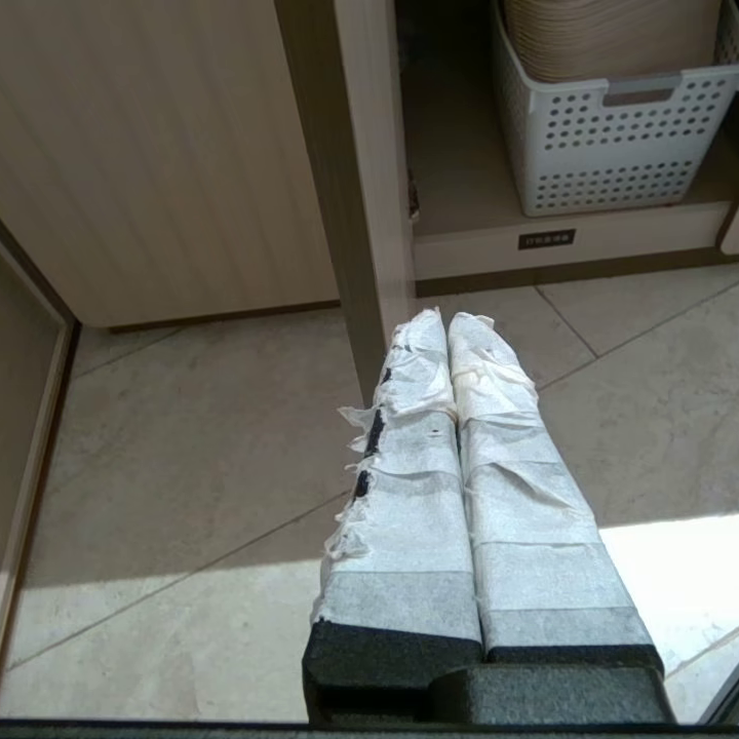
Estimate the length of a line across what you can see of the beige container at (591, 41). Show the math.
Actual span ≈ 23.0 cm
Endpoints: (512, 41), (713, 41)
Span in pixels = 713 - 512 = 201 px
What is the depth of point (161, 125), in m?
0.633
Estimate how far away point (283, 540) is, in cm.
74.8
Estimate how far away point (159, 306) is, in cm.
86.1
